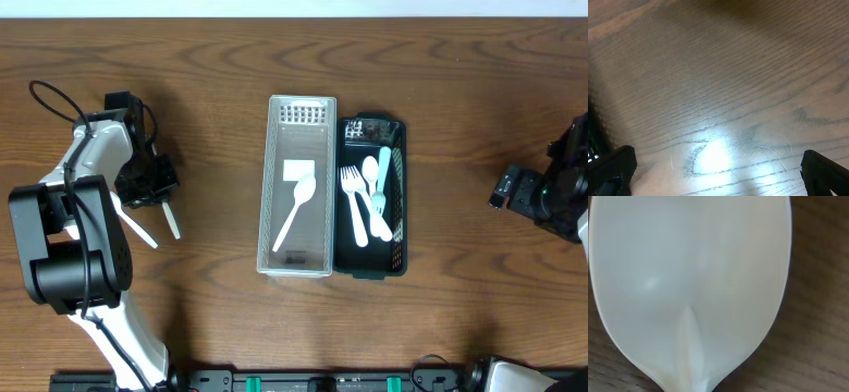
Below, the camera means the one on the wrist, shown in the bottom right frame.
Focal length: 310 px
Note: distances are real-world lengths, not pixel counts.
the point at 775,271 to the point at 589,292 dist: 43 millimetres
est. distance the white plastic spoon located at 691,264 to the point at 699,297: 8 millimetres
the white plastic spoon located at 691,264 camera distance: 68 millimetres
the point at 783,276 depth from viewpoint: 72 millimetres
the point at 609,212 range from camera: 62 millimetres
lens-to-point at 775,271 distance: 71 millimetres
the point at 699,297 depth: 71 millimetres
